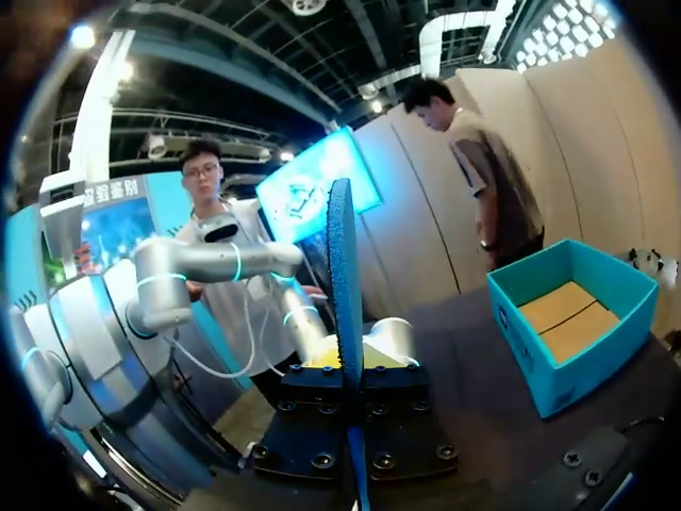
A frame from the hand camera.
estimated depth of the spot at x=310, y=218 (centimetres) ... 175
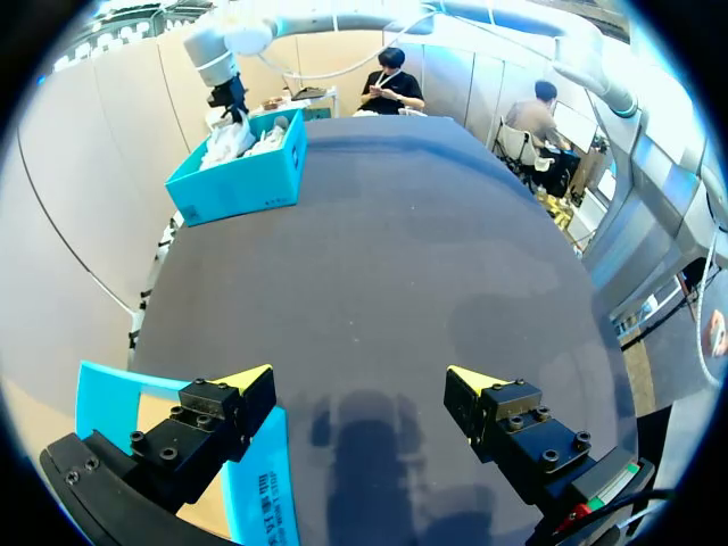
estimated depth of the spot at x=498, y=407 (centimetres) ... 6
